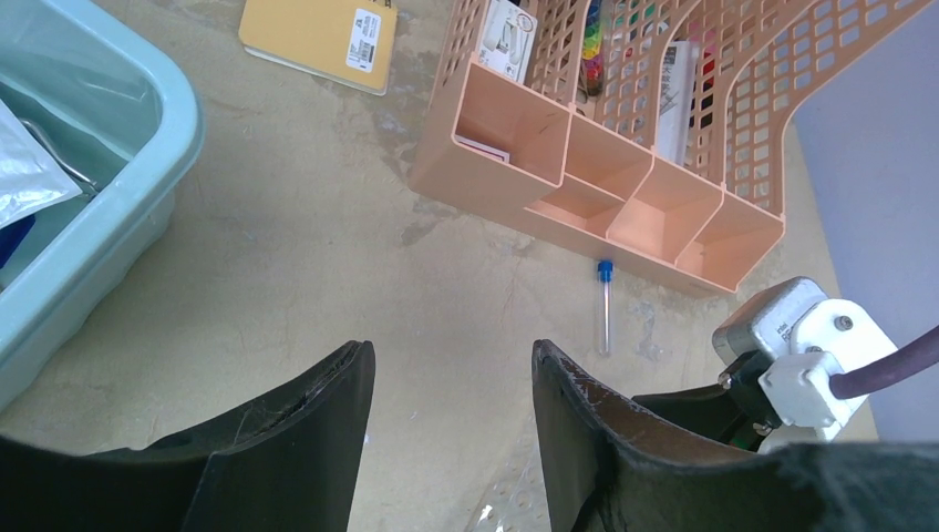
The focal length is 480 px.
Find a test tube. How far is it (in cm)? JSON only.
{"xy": [605, 268], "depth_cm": 43.1}
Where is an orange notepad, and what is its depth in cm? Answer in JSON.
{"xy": [327, 38], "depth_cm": 35.4}
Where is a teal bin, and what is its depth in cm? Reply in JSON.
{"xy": [92, 83], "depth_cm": 21.0}
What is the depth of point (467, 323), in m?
0.371
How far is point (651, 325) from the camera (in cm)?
45.6
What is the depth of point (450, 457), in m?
0.345
